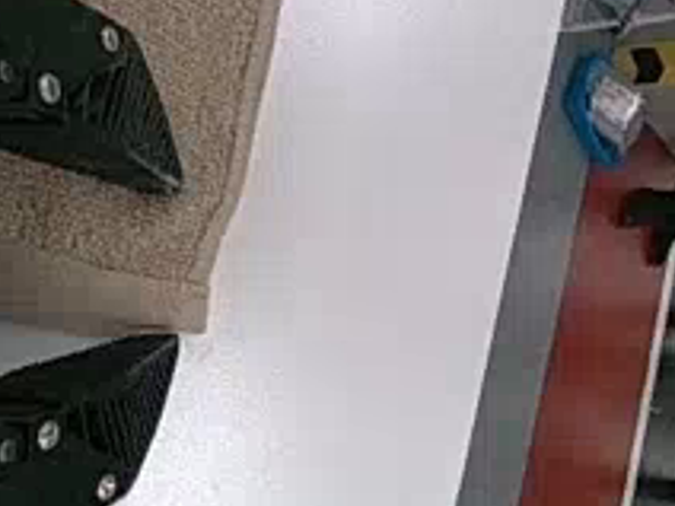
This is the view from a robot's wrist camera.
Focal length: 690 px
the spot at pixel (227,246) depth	222 millimetres
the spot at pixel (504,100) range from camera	321 millimetres
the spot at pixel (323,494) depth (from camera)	258 millimetres
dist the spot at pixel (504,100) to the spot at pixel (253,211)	154 millimetres
